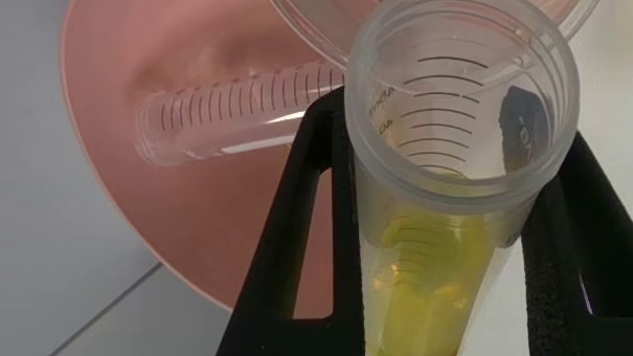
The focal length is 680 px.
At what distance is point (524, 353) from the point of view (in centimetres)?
31.2

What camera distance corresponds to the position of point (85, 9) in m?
0.24

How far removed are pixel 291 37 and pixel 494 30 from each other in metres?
0.18

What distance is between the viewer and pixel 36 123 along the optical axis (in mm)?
343

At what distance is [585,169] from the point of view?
0.10 metres

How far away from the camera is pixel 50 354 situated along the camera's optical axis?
40.4cm

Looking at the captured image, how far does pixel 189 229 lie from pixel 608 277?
23.2 centimetres

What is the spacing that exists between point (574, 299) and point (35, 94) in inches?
12.21

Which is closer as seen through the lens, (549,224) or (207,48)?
(549,224)

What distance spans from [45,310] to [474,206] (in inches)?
13.65

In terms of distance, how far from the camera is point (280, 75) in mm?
255

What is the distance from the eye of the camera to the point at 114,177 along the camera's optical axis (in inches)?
11.40

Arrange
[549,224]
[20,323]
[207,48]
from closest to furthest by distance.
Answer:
[549,224] → [207,48] → [20,323]

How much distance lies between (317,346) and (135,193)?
22.9 cm

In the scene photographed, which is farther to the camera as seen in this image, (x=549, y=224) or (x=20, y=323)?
(x=20, y=323)

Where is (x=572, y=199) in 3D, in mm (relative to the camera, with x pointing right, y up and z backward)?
(38, -3, -97)

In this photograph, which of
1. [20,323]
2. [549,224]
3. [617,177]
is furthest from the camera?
[20,323]

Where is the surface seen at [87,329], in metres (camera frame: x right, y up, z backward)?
(-0.136, -0.090, -0.425)

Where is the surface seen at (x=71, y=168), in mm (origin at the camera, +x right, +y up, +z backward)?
(-128, 6, -370)

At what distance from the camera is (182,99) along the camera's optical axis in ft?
0.90

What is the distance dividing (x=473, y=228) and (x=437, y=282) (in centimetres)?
2.1

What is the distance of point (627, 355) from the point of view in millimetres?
71
